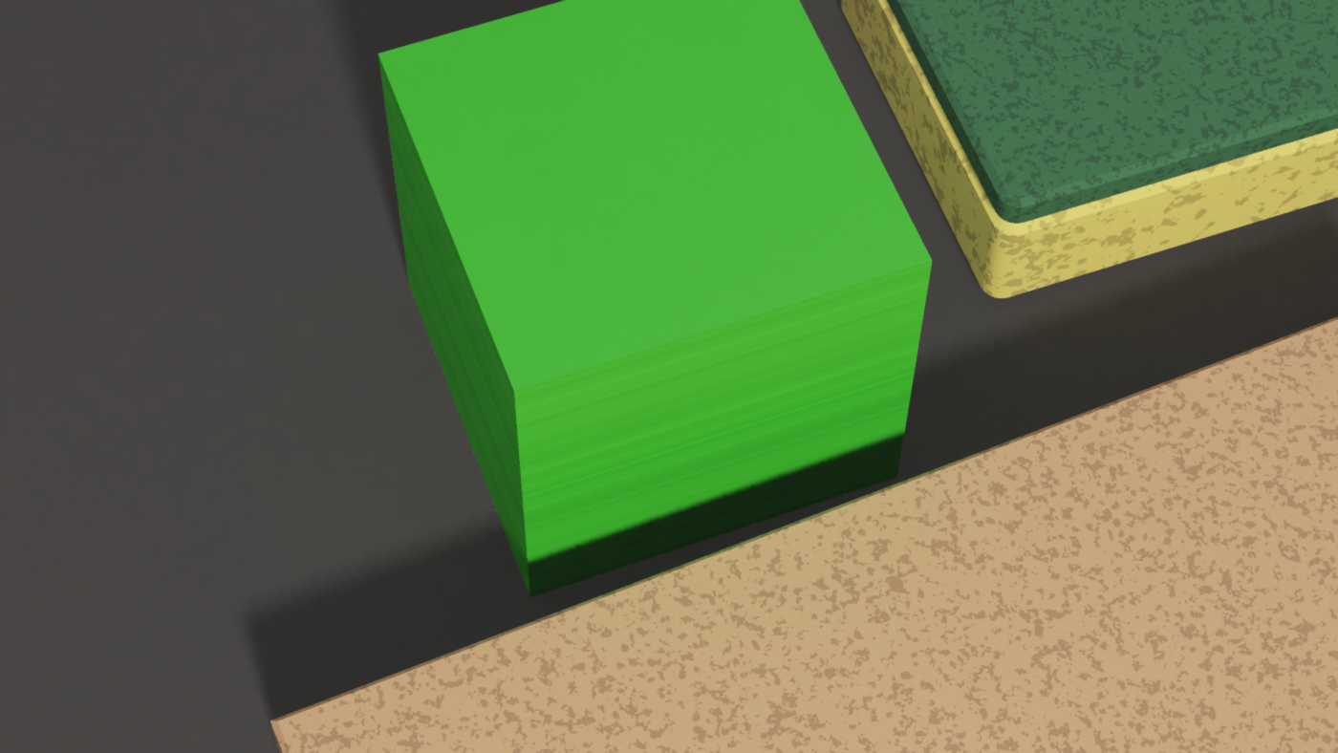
1. Assess if point column 941, row 297 is at a larger distance from the camera than the block @ column 654, row 271. Answer yes or no.
Yes
2. depth from camera for point column 883, row 145
Use a full sentence.
The distance from the camera to point column 883, row 145 comes out to 42.3 cm.
3. In this picture, how far from the camera is point column 618, row 465? Use a full sentence.
Point column 618, row 465 appears at a camera distance of 35.9 cm.
4. How far away does point column 358, row 450 sit from the point where this was shot? Tell me briefly.
The depth of point column 358, row 450 is 39.4 cm.
5. Quick check: how far is point column 883, row 145 from the block @ column 654, row 271? Use a full sentence.
As the crow flies, point column 883, row 145 to the block @ column 654, row 271 is 9.0 cm.
6. Is point column 658, row 71 nearer than 21 cm to the camera or not? Answer yes or no.
No
7. how far away is point column 777, row 336 from the camera in this shot
Use a full sentence.
The camera is separated from point column 777, row 336 by 34.6 cm.
